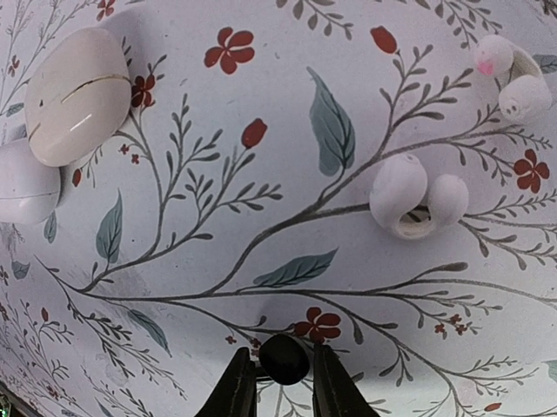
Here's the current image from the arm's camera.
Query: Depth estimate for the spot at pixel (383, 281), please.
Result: 8.7cm
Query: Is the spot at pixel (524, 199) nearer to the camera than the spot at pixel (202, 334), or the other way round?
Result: The spot at pixel (524, 199)
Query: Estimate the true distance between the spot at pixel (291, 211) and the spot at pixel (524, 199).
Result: 7.7cm
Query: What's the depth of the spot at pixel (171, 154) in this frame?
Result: 9.5cm
